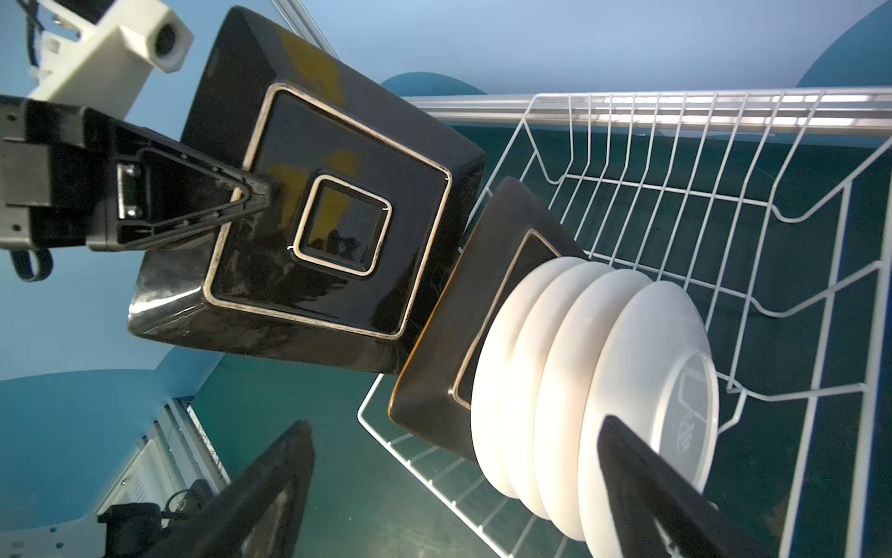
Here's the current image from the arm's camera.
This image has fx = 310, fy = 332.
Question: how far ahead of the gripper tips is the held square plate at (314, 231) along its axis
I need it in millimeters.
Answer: 149 millimeters

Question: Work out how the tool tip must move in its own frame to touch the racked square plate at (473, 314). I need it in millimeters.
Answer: right by 21 millimeters / down by 53 millimeters / forward by 126 millimeters

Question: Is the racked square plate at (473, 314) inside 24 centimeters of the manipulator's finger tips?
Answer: yes

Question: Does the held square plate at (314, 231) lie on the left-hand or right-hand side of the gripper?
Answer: left

